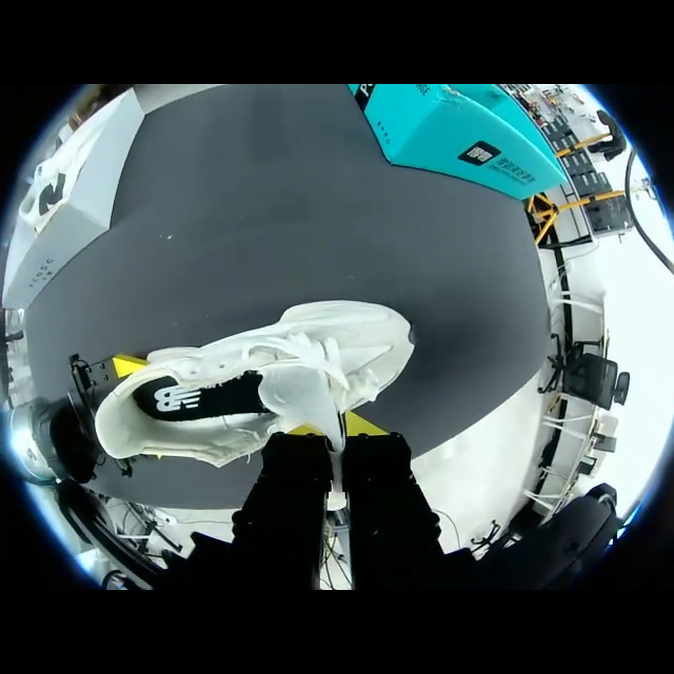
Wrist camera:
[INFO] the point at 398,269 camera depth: 247 millimeters
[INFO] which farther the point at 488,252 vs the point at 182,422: The point at 488,252
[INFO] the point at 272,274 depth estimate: 214 millimeters
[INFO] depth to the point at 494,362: 298 millimeters
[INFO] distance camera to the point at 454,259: 268 millimeters
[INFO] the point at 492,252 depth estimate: 291 millimeters
